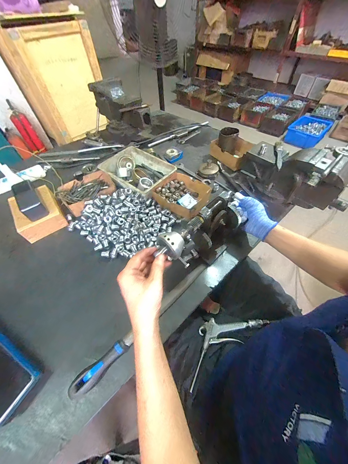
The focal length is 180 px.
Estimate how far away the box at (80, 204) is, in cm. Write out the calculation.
Edges: (63, 204), (108, 174)
Physical size ≈ 19.0 cm
Size in pixels = √((108 - 63)² + (204 - 174)²) = 54 px
Depth = focal length × physical size / size in pixels = 180 × 19.0 / 54 = 63.3 cm
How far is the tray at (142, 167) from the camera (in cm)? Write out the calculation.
Edges: (98, 165), (176, 170)
Physical size ≈ 28.6 cm
Size in pixels = √((176 - 98)² + (170 - 165)²) = 78 px
Depth = focal length × physical size / size in pixels = 180 × 28.6 / 78 = 66.0 cm
